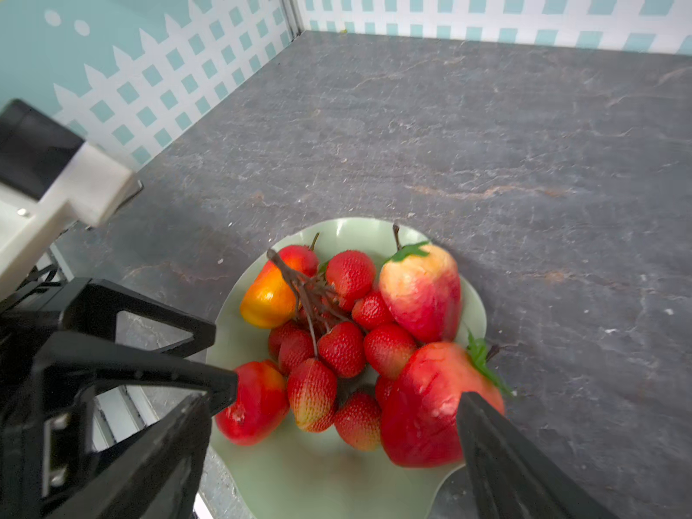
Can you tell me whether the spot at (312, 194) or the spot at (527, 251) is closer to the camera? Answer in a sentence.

The closer one is the spot at (527, 251).

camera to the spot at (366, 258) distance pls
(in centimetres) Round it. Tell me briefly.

Roughly 23 centimetres.

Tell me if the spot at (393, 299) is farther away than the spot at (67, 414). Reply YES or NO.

YES

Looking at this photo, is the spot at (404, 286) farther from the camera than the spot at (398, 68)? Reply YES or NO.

NO

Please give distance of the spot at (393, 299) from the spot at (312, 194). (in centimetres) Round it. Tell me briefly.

Best guess: 25 centimetres.

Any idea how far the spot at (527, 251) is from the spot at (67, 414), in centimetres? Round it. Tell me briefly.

Around 36 centimetres.

